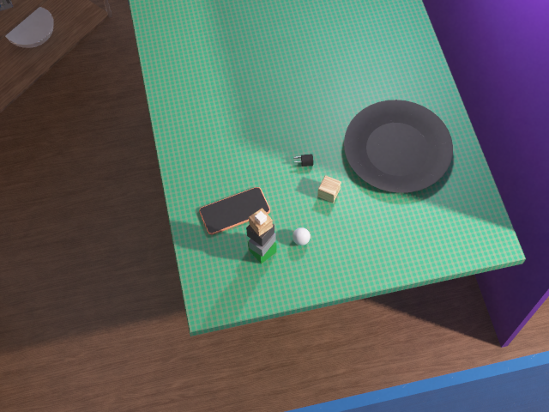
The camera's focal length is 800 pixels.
The depth of the plate at (398, 146) is 6.3 feet.
The depth of the block at (328, 189) is 6.0 feet.
The depth of the phone at (232, 210) is 6.0 feet.
The depth of the spot at (12, 331) is 8.1 feet.
The depth of the spot at (129, 324) is 8.2 feet.
